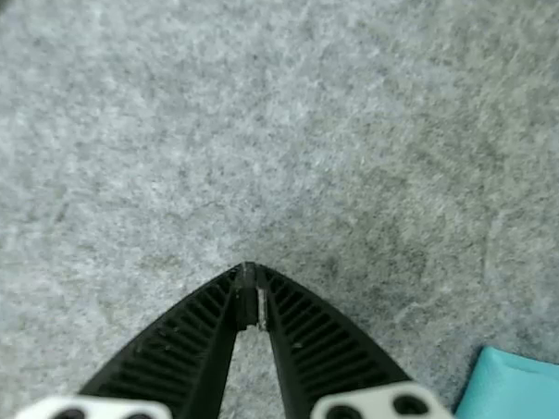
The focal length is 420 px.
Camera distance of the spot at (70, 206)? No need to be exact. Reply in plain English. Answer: Around 13 centimeters.
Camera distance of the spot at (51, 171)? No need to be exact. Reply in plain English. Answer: Around 13 centimeters.
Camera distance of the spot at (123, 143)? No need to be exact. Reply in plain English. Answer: Around 13 centimeters.
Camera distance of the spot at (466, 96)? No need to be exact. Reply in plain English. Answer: Around 12 centimeters.
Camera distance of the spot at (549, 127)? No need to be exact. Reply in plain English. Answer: Around 13 centimeters.
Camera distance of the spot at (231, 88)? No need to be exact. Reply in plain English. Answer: Around 12 centimeters.
